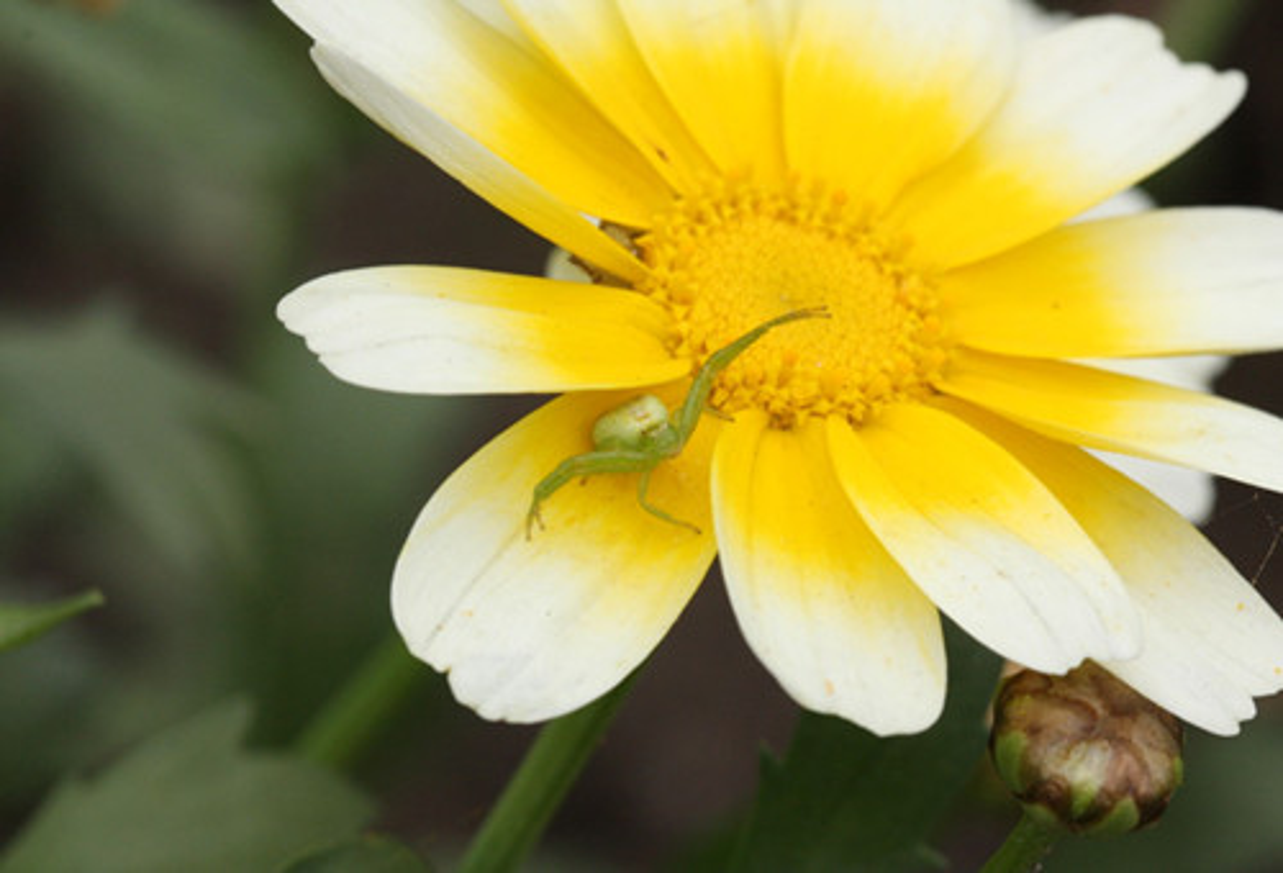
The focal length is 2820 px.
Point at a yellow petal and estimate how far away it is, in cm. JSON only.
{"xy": [478, 329], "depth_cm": 14.6}
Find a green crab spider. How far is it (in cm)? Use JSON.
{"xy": [650, 430], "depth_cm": 14.8}
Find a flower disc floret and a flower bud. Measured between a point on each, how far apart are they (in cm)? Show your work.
Flower disc floret: pixel (789, 273), depth ≈ 16.7 cm
Flower bud: pixel (1086, 751), depth ≈ 14.8 cm
Gap across the image ≈ 3.0 cm
Depth gap = 16.7 - 14.8 = 1.9 cm
Straight-line distance = sqrt(gap across the image^2 + depth gap^2) = sqrt(3.0^2 + 1.9^2) = 3.6 cm
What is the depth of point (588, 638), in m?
0.14
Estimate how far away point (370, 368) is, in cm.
14.0
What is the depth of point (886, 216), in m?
0.17
